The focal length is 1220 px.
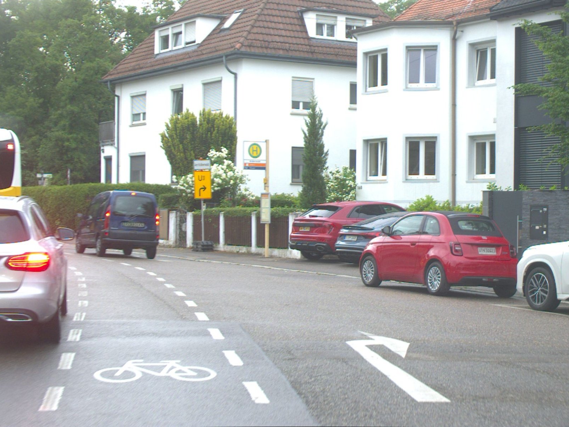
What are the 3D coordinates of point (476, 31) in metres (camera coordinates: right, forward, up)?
(6.37, 40.28, 5.99)

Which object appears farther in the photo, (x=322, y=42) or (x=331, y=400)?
(x=322, y=42)

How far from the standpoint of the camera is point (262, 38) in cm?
4940

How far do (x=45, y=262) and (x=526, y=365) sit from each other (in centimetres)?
437

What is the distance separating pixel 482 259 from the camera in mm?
21259

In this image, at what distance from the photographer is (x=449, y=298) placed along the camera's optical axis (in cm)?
1873

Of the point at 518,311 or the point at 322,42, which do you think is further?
the point at 322,42

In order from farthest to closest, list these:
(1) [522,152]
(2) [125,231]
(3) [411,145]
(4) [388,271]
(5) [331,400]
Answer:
(3) [411,145], (1) [522,152], (2) [125,231], (4) [388,271], (5) [331,400]

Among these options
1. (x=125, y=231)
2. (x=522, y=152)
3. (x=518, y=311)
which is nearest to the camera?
(x=518, y=311)

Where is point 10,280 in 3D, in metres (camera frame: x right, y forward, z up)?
(-2.45, 10.91, -0.59)

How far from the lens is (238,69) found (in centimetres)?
5044

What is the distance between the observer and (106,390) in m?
8.89

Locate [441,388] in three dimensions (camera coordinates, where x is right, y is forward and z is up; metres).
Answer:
(1.18, 9.14, -1.30)

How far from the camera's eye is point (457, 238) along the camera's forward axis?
70.5ft

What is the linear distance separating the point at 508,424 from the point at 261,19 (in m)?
43.2

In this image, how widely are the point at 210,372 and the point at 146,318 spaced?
4091 millimetres

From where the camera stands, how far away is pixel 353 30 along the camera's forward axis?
52.1 m

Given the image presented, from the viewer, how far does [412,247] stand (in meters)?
22.6

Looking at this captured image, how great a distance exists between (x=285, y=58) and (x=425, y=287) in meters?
29.6

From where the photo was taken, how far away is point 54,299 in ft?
36.2

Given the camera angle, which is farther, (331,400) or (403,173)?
(403,173)

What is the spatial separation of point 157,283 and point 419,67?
925 inches

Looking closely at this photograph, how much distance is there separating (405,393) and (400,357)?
1.91m
